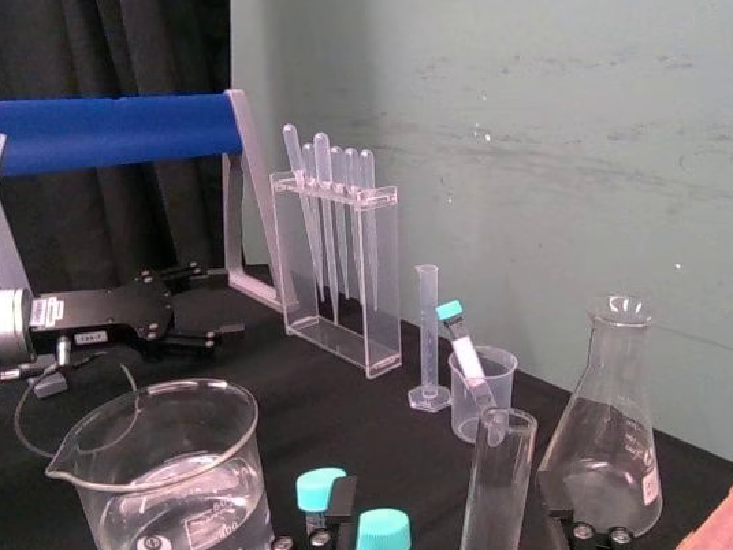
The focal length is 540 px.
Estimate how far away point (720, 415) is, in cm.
68.2
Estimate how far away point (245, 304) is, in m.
0.738
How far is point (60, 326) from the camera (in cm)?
38.9
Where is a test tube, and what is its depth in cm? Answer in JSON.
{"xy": [495, 508], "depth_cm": 16.5}
